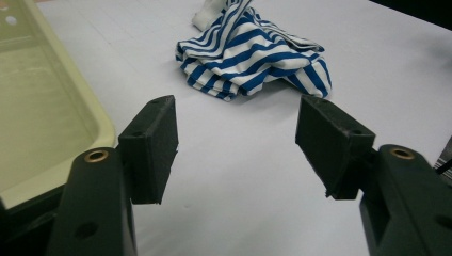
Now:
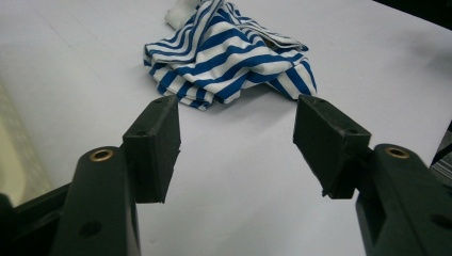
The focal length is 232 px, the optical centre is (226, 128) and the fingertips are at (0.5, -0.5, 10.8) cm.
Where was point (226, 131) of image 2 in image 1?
[249, 120]
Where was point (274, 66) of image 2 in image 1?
[294, 62]
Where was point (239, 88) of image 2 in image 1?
[261, 81]
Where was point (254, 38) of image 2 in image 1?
[275, 38]
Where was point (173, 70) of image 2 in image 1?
[202, 65]
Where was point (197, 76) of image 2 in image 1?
[224, 70]
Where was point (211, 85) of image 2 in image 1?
[237, 78]
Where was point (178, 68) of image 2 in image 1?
[207, 63]
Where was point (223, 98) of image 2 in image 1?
[247, 90]
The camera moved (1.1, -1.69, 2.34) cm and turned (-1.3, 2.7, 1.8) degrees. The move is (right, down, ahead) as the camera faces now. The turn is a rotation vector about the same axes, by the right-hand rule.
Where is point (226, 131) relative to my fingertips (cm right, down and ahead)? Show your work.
Match in image 1: (249, 120)
Lens distortion: small
With the camera's turn undone = (249, 120) rotated by (1.3, -2.7, -1.8) degrees = (238, 114)
Shift in y = 114 - 131 = -17 px
Pixels from centre = 114 - 128 = -14 px
Depth = (focal length * move down - pixels from centre * move ahead) / shift = (232 * (-1.69) - (-14) * 2.34) / (-17) = (-392.08 - (-32.76)) / (-17) = -359.32 / (-17) = 21.1 cm
Right of the camera = (x - centre x) * depth / focal length = (226 - 226) * 21.1 / 232 = 0.0 cm
Down from the camera = (y - centre y) * depth / focal length = (131 - 128) * 21.1 / 232 = 0.3 cm
From the fingertips = (right, down, depth) - fingertips = (0.0, 0.3, 21.1) - (0.5, -0.5, 10.8) = (-0.5, 0.8, 10.3) cm
Is that point where the fingertips would close? no
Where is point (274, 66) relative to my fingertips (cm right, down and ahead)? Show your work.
Match in image 1: (294, 62)
Lens distortion: small
With the camera's turn undone = (294, 62) rotated by (1.3, -2.7, -1.8) degrees = (281, 55)
Shift in y = 55 - 66 = -11 px
Pixels from centre = 55 - 128 = -73 px
Depth = (focal length * move down - pixels from centre * move ahead) / shift = (232 * (-1.69) - (-73) * 2.34) / (-11) = (-392.08 - (-170.82)) / (-11) = -221.26 / (-11) = 20.1 cm
Right of the camera = (x - centre x) * depth / focal length = (274 - 226) * 20.1 / 232 = 4.2 cm
Down from the camera = (y - centre y) * depth / focal length = (66 - 128) * 20.1 / 232 = -5.4 cm
From the fingertips = (right, down, depth) - fingertips = (4.2, -5.4, 20.1) - (0.5, -0.5, 10.8) = (3.7, -4.9, 9.3) cm
Is that point where the fingertips would close? no
